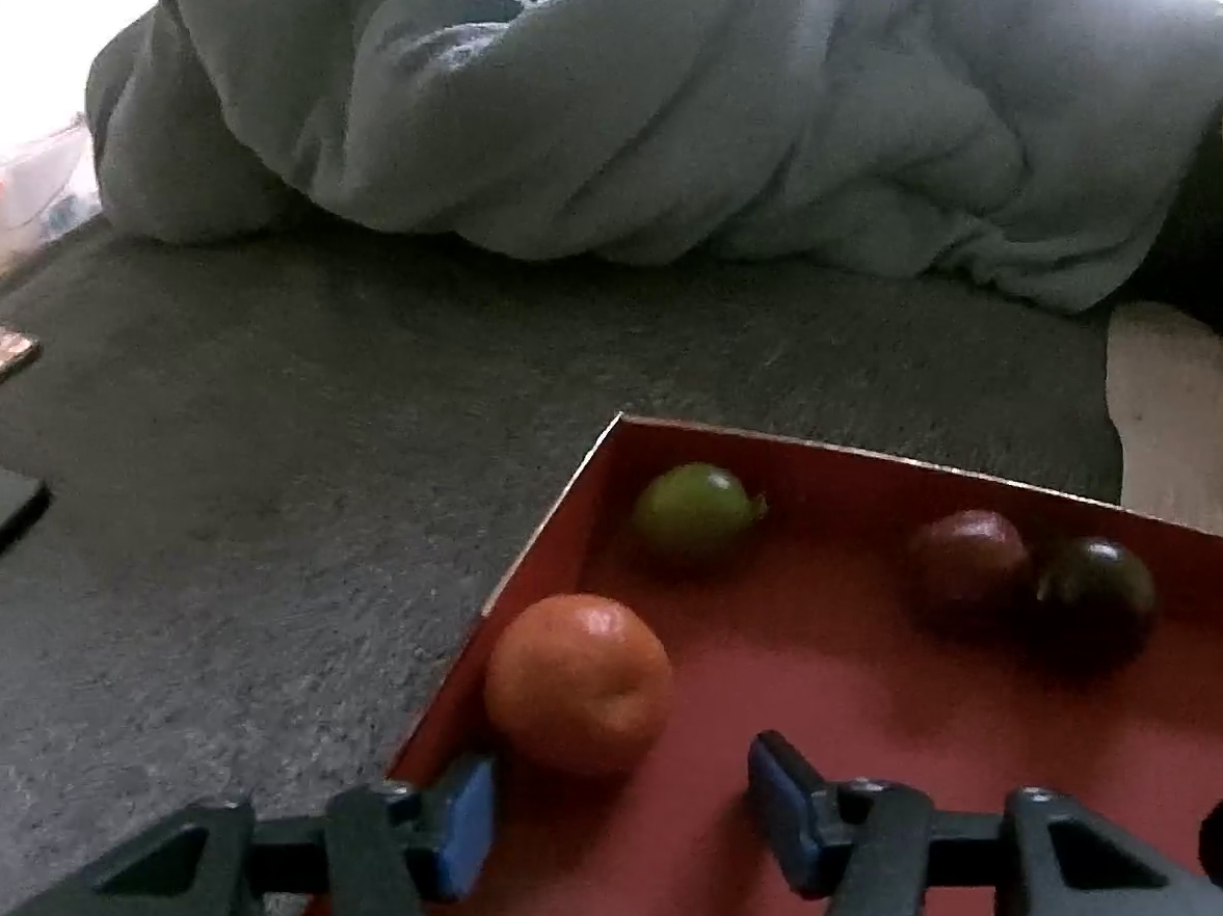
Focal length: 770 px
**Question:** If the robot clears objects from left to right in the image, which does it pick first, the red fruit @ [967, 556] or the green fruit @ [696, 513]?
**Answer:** the green fruit

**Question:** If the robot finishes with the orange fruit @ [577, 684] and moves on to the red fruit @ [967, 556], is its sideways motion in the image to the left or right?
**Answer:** right

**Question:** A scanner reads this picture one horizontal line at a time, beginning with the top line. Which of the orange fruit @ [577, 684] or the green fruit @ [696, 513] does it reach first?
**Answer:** the green fruit

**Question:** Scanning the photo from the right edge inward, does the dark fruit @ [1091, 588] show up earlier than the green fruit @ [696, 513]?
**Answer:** yes

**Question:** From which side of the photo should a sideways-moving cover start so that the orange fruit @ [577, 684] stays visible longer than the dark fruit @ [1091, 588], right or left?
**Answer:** right

